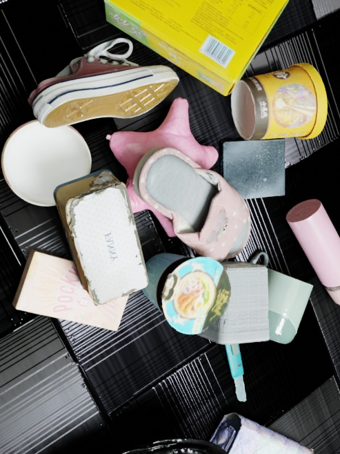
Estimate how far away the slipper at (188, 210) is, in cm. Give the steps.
Edge pixels: (144, 155), (243, 248)
Real span across the view: about 19.6 cm
Span in pixels = sqrt((243 - 144)^2 + (248 - 155)^2) = 136 px
Focal length: about 630 px
Depth = focal length * real span / span in pixels = 630 * 19.6 / 136 = 90.8 cm
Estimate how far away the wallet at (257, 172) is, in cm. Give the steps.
Edge pixels: (222, 169), (285, 169)
Real span across the view: about 10.3 cm
Span in pixels = 285 - 222 = 63 px
Depth = focal length * real span / span in pixels = 630 * 10.3 / 63 = 103.0 cm
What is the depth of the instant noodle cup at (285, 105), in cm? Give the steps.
Edge pixels: (230, 101), (328, 101)
Real span across the view: about 15.0 cm
Span in pixels = 328 - 230 = 98 px
Depth = focal length * real span / span in pixels = 630 * 15.0 / 98 = 96.4 cm
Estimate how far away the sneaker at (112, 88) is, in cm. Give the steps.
Edge pixels: (48, 127), (154, 65)
Real span across the view: about 16.5 cm
Span in pixels = sqrt((154 - 48)^2 + (127 - 65)^2) = 123 px
Depth = focal length * real span / span in pixels = 630 * 16.5 / 123 = 84.5 cm
